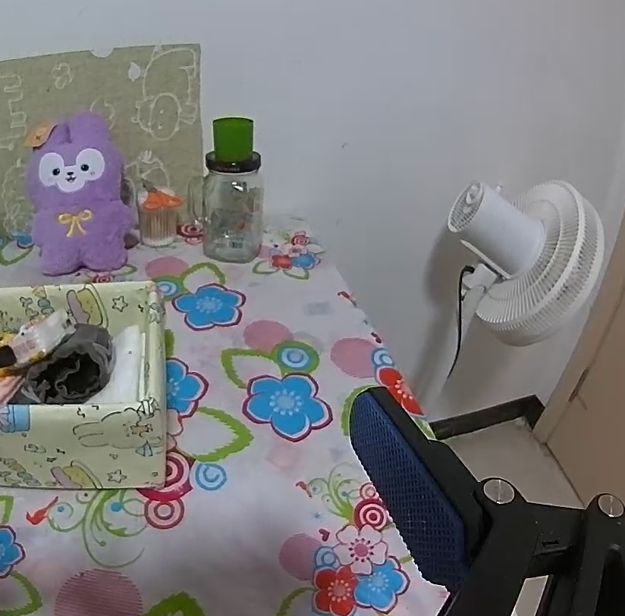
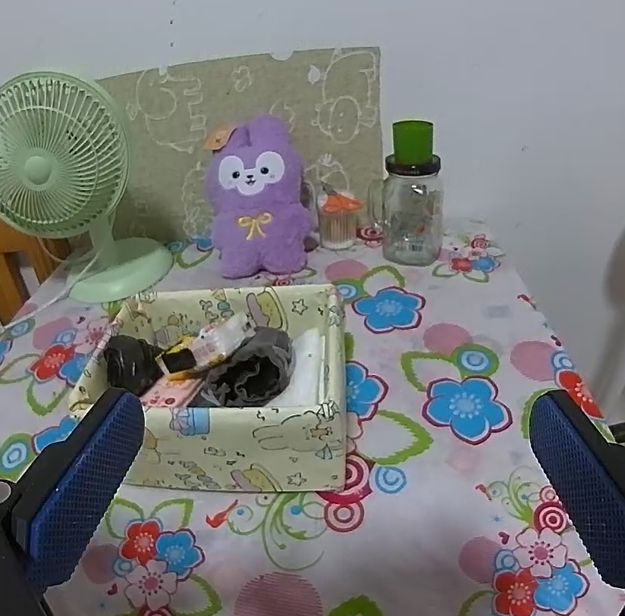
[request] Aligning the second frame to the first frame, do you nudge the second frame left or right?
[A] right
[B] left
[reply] B
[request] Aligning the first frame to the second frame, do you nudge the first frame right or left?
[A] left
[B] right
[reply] B
